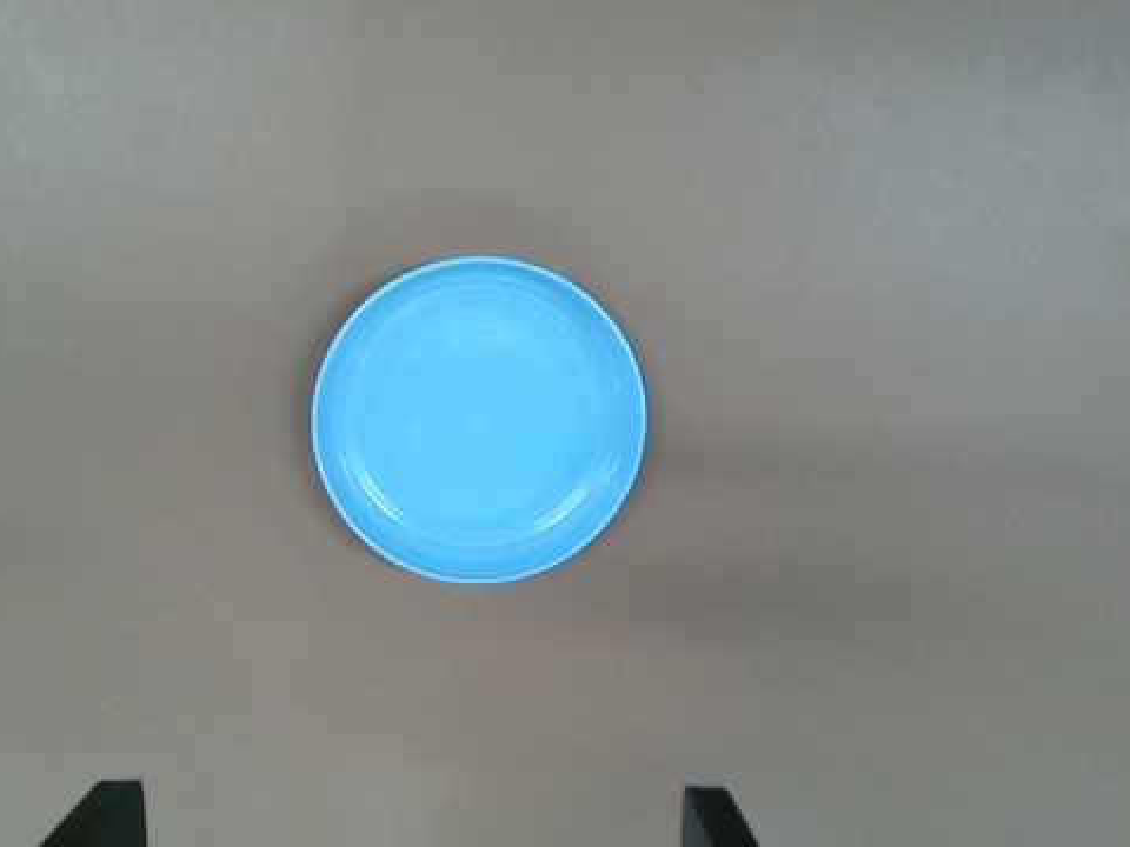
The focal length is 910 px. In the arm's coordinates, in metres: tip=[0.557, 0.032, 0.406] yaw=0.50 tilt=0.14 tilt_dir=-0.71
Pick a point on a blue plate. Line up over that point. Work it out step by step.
Blue plate: pixel (481, 389)
Where the gripper would land: (425, 412)
Error right in the image: about 0.034 m
Error up in the image: about 0.013 m
Image right, in the arm's axes = (cos(yaw), sin(yaw)) = (cos(0.50), sin(0.50)) = (0.878, 0.479)
Image up, in the arm's axes = (-sin(yaw), cos(yaw)) = (-0.479, 0.878)
Move = error right * image right + error up * image up = 0.034 * (0.878, 0.479) + 0.013 * (-0.479, 0.878) = (0.024, 0.028) m
New position = tip + move = (0.557, 0.032) + (0.024, 0.028) = (0.581, 0.060) m
Length of the move = sqrt(0.024^2 + 0.028^2) = 0.037 m
Lined up already (within 0.02 m)? 0.037 >= 0.02, so no
